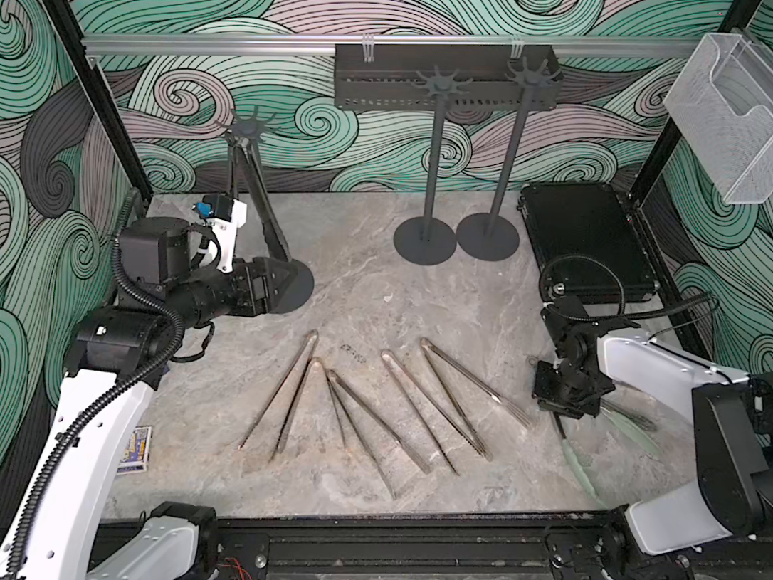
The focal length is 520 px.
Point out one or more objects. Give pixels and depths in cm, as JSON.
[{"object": "centre steel tongs", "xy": [355, 415], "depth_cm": 89.7}, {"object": "right steel tongs", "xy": [391, 374], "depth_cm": 94.1}, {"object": "black base rail", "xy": [587, 550], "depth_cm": 75.0}]
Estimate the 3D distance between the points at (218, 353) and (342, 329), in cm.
23.8
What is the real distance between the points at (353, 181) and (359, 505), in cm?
71.4
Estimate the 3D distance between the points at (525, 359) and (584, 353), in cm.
29.0
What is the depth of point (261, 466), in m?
0.843
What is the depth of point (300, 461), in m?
0.850
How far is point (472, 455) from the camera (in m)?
0.856
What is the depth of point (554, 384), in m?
0.808
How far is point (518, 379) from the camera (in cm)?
94.2
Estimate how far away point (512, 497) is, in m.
0.813
